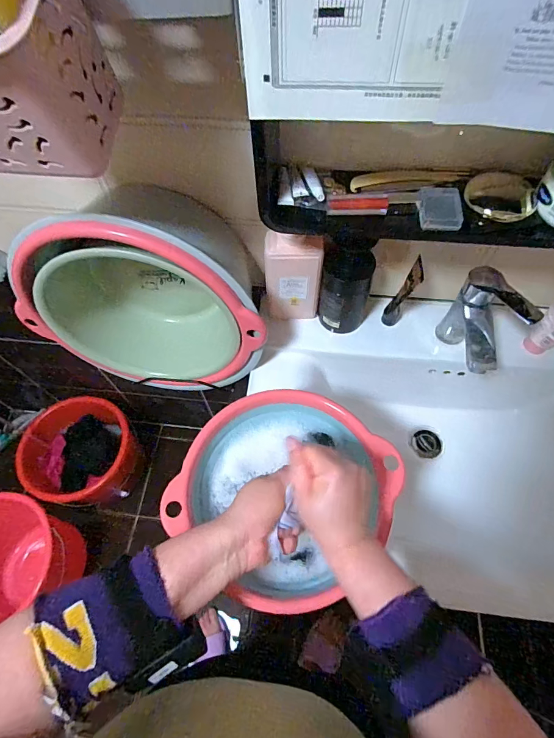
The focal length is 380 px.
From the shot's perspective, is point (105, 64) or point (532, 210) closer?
point (105, 64)

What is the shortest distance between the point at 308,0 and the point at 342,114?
0.254ft

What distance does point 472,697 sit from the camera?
11.16 inches

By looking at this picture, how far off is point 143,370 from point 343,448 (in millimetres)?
426

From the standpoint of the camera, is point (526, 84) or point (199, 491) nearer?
point (526, 84)

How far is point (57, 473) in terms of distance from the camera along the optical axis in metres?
1.313

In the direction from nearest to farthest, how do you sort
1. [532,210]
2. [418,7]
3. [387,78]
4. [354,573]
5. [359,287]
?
[418,7] < [387,78] < [354,573] < [532,210] < [359,287]

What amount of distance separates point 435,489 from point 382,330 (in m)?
0.340

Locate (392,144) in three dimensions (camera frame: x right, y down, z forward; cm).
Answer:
(15.7, -30.6, 52.0)

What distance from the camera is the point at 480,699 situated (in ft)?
0.922

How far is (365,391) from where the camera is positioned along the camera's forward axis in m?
0.767

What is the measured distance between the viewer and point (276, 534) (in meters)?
0.370

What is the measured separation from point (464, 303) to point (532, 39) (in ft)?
1.242

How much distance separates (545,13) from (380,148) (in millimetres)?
284

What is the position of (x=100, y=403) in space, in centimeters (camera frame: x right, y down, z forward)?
(-64.7, 12.6, 140.1)

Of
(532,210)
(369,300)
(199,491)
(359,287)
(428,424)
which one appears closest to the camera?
(532,210)

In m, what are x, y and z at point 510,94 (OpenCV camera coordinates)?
(0.176, -0.207, 0.288)

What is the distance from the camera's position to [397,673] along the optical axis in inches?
12.42

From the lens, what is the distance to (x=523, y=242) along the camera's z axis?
0.458 metres

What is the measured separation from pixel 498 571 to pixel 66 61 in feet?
2.983

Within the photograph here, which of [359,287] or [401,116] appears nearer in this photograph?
[401,116]

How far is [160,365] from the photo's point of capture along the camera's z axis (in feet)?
2.507

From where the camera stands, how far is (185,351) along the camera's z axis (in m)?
0.763
